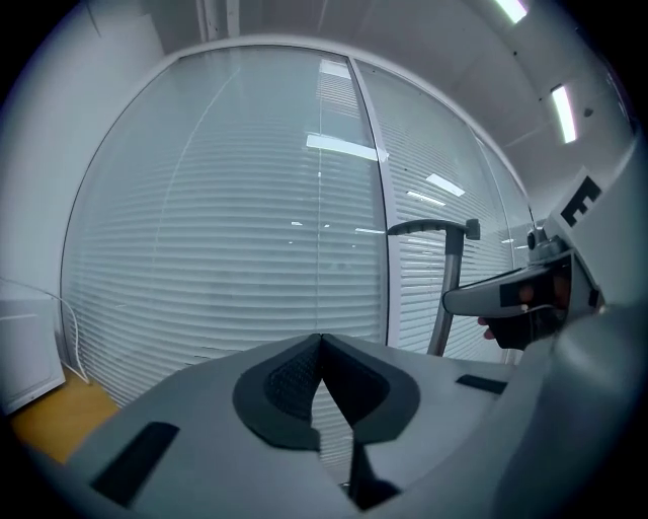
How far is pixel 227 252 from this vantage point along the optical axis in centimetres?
24.5

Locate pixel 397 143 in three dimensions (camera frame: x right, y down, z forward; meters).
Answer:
(0.228, -0.358, 0.377)

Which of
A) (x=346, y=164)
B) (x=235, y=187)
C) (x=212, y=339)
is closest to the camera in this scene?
(x=212, y=339)

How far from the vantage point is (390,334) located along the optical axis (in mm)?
300

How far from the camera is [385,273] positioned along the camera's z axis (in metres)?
0.312

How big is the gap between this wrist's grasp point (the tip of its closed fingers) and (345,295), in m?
0.181

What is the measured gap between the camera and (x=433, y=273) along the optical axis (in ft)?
1.153

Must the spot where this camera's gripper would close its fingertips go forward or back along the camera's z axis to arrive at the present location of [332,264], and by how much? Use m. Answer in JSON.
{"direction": "forward", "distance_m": 0.178}

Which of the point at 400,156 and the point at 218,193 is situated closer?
the point at 218,193

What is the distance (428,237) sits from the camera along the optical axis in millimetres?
359

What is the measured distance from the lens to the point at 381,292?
0.999ft

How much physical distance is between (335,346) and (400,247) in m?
0.310

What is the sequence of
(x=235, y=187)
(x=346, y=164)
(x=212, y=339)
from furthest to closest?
(x=346, y=164), (x=235, y=187), (x=212, y=339)

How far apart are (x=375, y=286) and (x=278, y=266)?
19.4cm

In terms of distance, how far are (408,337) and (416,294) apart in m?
0.104

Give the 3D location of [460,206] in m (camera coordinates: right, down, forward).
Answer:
(0.489, -0.191, 0.423)

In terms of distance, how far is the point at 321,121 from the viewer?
32.3 cm

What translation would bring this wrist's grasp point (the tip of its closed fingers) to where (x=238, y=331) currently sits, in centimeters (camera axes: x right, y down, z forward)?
(-15.7, 7.4, 12.4)

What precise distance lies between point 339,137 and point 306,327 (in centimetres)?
44.7

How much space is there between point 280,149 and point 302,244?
0.732ft

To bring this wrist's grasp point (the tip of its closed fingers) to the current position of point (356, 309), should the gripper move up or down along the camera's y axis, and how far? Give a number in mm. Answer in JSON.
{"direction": "down", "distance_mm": 46}

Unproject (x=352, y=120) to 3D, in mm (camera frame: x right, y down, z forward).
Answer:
(86, -405, 349)

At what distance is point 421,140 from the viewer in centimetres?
41.7

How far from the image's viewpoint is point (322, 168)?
0.306 m

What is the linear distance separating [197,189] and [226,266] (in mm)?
173

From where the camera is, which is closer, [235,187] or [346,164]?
[235,187]

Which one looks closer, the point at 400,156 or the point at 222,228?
the point at 222,228
